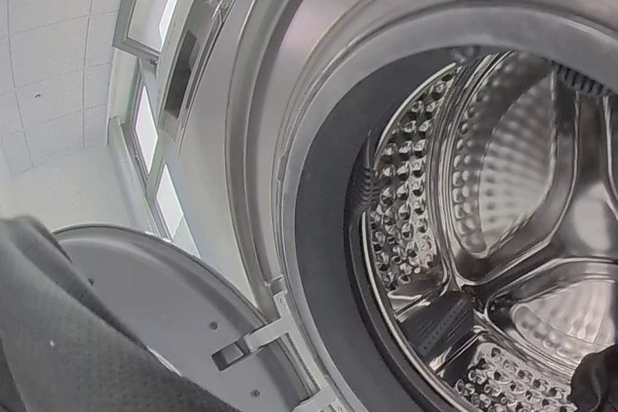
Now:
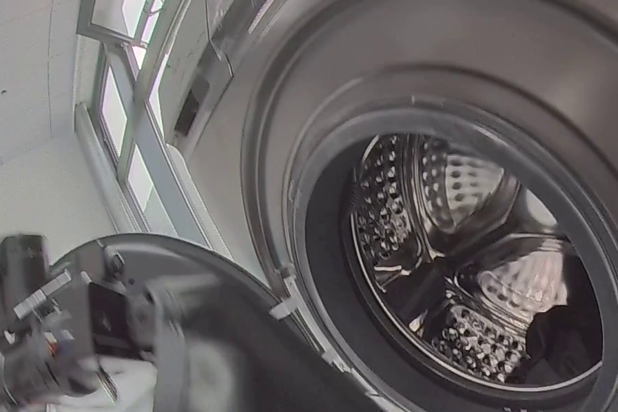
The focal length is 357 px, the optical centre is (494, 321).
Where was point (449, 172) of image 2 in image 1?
[483, 185]
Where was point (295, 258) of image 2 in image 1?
[284, 265]
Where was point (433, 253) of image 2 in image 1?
[460, 281]
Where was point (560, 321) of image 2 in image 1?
[617, 364]
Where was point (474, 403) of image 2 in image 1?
out of view
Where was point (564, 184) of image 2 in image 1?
out of view
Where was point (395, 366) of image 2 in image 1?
out of view
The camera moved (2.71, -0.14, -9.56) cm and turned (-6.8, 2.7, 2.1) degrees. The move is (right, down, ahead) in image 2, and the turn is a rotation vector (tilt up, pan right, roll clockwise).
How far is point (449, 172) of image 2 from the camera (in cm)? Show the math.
In image 1: (483, 185)
Lens distortion: too large to triangulate
Depth: about 54.0 cm
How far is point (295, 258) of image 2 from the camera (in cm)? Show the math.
In image 1: (284, 265)
Lens distortion: too large to triangulate
Depth: about 32.7 cm
